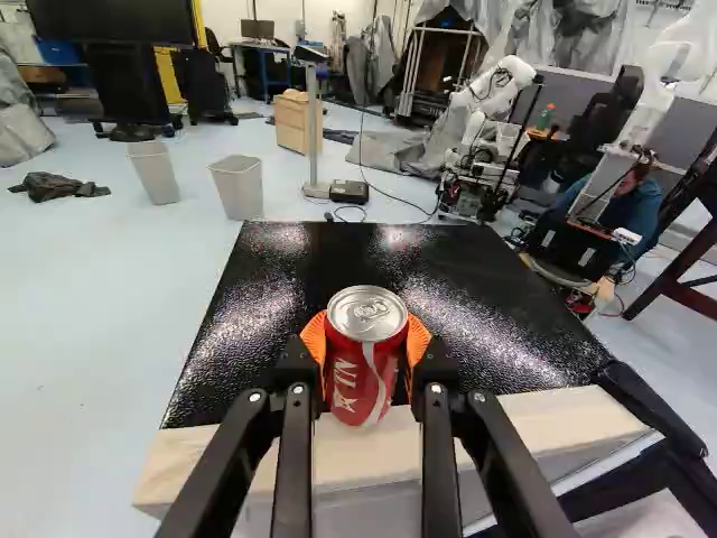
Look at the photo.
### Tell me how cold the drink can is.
The photo can't show the can's temperature, so I can't tell.

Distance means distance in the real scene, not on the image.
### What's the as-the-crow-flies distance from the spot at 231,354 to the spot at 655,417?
0.42 meters.

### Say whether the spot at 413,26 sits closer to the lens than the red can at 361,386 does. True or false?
False.

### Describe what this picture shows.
A gripper with orange fingertips holds a red soda can at the edge of a shiny black tabletop, in a cluttered lab with white robot arms, grey bins and other equipment in the background.

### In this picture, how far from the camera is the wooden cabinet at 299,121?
3.10 meters.

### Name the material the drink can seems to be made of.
Metal, probably aluminum

